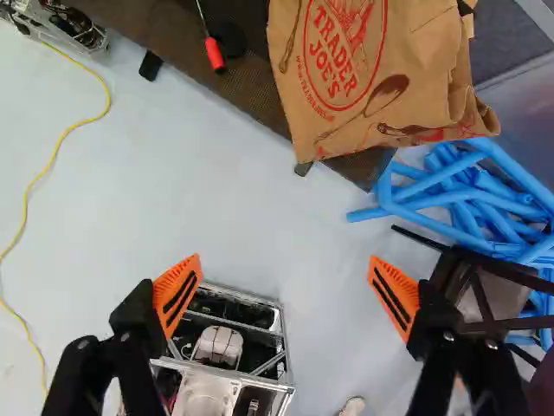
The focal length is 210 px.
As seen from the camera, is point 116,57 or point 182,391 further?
point 116,57

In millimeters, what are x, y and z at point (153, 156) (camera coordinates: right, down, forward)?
(-685, -309, 1063)

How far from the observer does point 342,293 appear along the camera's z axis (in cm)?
128.2

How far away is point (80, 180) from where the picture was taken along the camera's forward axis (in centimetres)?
104.8

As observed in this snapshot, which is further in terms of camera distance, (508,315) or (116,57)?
(116,57)

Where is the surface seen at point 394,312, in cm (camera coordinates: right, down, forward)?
(7.3, 6.5, 13.8)

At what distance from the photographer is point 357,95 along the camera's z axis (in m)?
0.303

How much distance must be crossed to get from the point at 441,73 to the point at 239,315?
3.754 feet

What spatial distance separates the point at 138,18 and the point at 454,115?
0.616 meters

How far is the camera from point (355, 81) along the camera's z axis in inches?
11.88

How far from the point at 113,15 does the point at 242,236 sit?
3.079 ft

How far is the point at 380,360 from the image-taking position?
1395mm

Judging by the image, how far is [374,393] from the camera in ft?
4.720

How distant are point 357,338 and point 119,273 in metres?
1.489

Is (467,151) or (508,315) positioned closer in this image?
(508,315)

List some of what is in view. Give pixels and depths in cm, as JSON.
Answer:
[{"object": "bag", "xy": [337, 78], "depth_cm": 33.3}]

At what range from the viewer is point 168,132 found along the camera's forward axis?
1.050 metres

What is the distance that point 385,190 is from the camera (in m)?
1.026
